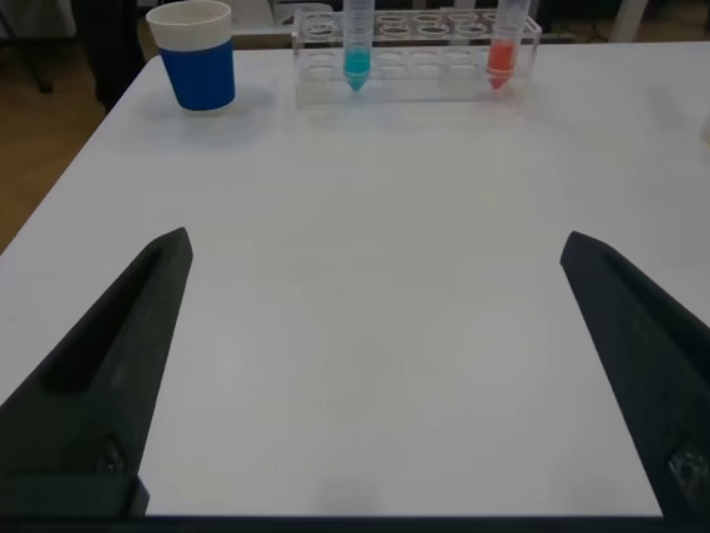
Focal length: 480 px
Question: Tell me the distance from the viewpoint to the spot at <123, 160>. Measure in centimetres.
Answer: About 41.9 cm.

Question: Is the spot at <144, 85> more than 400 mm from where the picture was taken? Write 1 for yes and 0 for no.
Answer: 1

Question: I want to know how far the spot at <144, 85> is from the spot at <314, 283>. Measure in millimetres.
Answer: About 379 mm.

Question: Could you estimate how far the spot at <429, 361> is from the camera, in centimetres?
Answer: About 27.0 cm.

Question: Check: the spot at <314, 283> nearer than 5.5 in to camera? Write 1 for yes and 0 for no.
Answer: 0

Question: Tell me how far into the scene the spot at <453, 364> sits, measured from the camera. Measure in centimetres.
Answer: About 26.9 cm.

